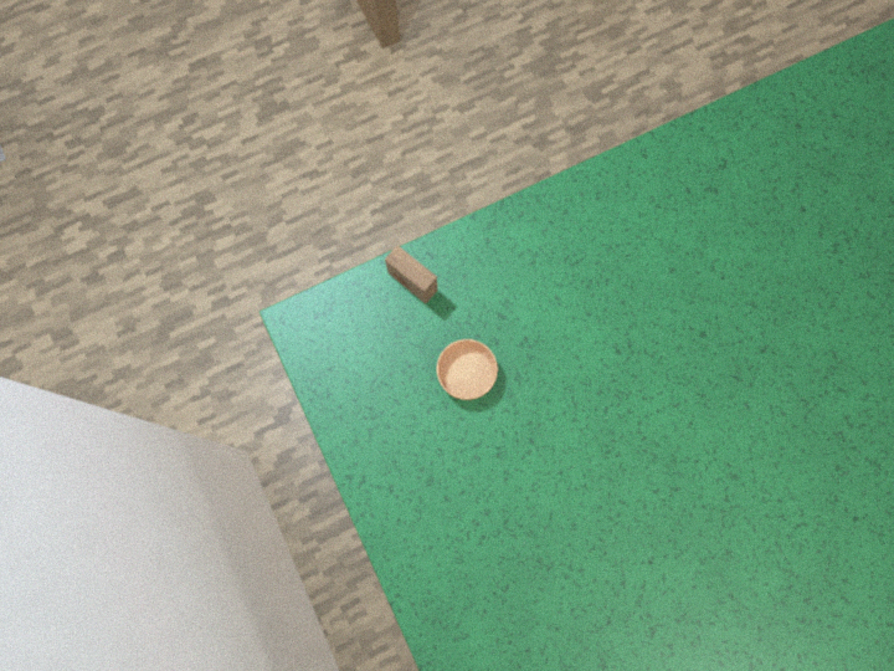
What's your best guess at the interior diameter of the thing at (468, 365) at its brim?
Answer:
approx. 77 millimetres
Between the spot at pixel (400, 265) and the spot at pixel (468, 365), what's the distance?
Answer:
approx. 165 millimetres
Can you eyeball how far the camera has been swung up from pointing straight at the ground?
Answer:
approx. 14 degrees
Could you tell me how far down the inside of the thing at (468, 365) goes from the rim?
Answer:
approx. 25 millimetres
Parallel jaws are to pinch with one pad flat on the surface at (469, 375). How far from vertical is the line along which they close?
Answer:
approx. 0 degrees
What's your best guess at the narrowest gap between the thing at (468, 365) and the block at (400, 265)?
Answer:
approx. 73 millimetres
